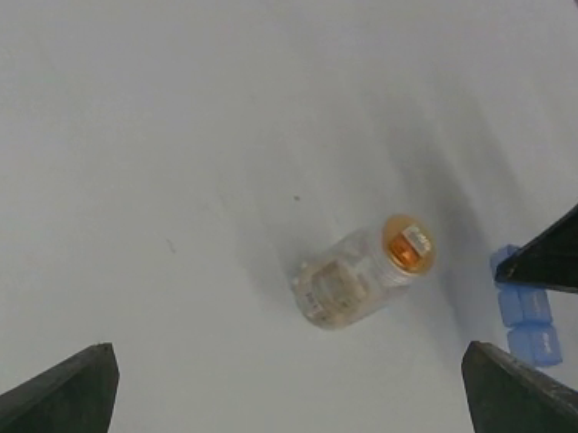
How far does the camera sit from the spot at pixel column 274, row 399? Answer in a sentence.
Relative to the camera, the spot at pixel column 274, row 399 sits at a depth of 0.362 metres.

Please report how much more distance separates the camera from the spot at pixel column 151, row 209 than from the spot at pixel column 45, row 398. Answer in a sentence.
Seen from the camera, the spot at pixel column 151, row 209 lies further off than the spot at pixel column 45, row 398 by about 0.275 metres.

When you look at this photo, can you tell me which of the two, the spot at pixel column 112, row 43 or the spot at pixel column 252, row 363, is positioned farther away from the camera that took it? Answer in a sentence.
Of the spot at pixel column 112, row 43 and the spot at pixel column 252, row 363, the one farther from the camera is the spot at pixel column 112, row 43.

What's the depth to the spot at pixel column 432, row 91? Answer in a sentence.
The camera sees the spot at pixel column 432, row 91 at a depth of 0.561 metres.

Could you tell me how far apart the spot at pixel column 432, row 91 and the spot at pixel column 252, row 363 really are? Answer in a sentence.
In the real scene, the spot at pixel column 432, row 91 and the spot at pixel column 252, row 363 are separated by 0.322 metres, point to point.

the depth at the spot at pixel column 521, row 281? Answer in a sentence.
The scene depth at the spot at pixel column 521, row 281 is 0.404 metres.

